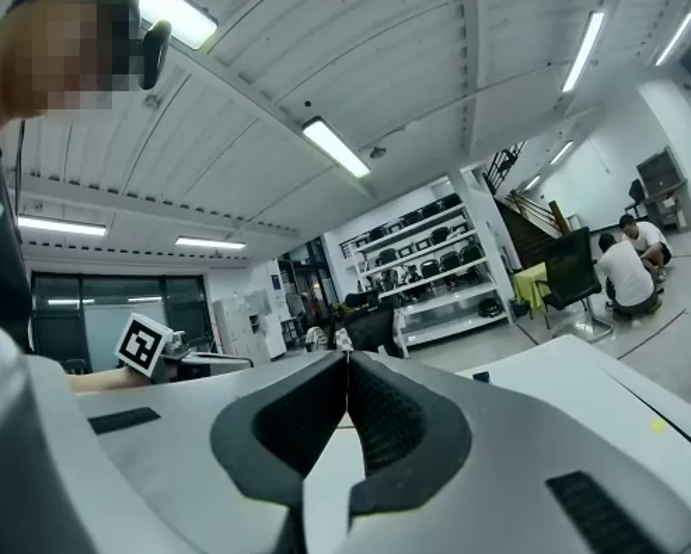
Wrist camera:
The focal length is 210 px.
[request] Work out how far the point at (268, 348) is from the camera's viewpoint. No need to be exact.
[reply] 485 centimetres
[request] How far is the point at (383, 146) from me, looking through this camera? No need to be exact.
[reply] 254 centimetres
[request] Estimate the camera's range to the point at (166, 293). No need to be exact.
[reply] 382 centimetres
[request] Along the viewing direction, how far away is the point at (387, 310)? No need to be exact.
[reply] 193 centimetres
